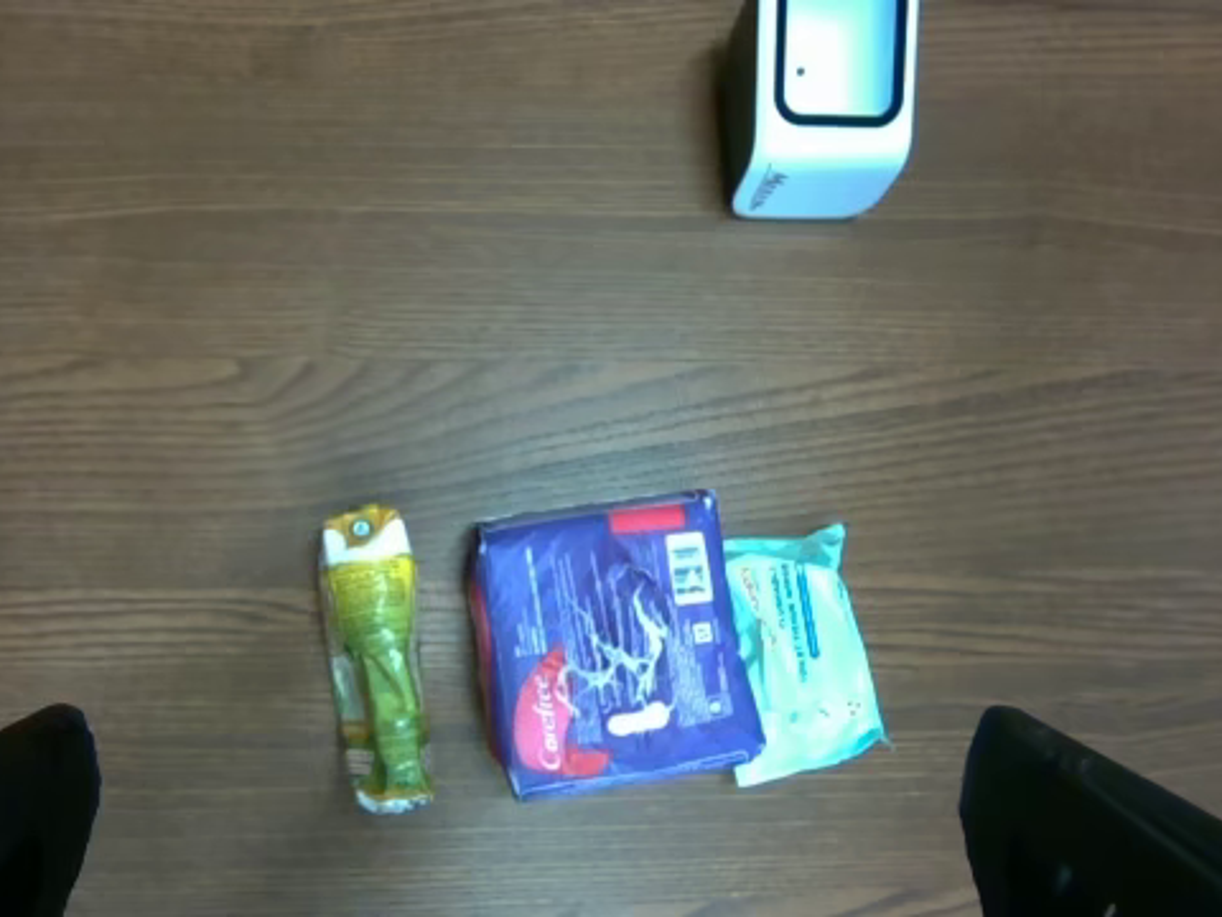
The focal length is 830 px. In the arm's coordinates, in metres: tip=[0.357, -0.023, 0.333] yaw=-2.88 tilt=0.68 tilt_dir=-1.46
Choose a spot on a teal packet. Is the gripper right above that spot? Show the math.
Teal packet: at (803, 650)
Spot straight below the gripper: (435, 667)
Error right in the image ≈ 0.183 m
Error up in the image ≈ 0.010 m
Image right, in the arm's axes = (cos(yaw), sin(yaw)) = (cos(-2.88), sin(-2.88)) = (-0.966, -0.259)
Image up, in the arm's axes = (-sin(yaw), cos(yaw)) = (0.259, -0.966)
Move = error right × image right + error up × image up = 0.183 × (-0.966, -0.259) + 0.010 × (0.259, -0.966) = (-0.174, -0.057) m
Target = tip + move = (0.357, -0.023) + (-0.174, -0.057) = (0.183, -0.080) m
Length of the move = √((-0.174)² + (-0.057)²) = 0.183 m
Lined up (within 0.02 m)? 0.183 ≥ 0.02, so no
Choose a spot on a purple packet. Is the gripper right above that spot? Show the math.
Purple packet: at (609, 666)
Spot straight below the gripper: (435, 667)
Error right in the image ≈ 0.077 m
Error up in the image ≈ 0.003 m
Image right, in the arm's axes = (cos(yaw), sin(yaw)) = (cos(-2.88), sin(-2.88)) = (-0.966, -0.259)
Image up, in the arm's axes = (-sin(yaw), cos(yaw)) = (0.259, -0.966)
Move = error right × image right + error up × image up = 0.077 × (-0.966, -0.259) + 0.003 × (0.259, -0.966) = (-0.074, -0.023) m
Target = tip + move = (0.357, -0.023) + (-0.074, -0.023) = (0.283, -0.046) m
Length of the move = √((-0.074)² + (-0.023)²) = 0.077 m
Lined up (within 0.02 m)? 0.077 ≥ 0.02, so no
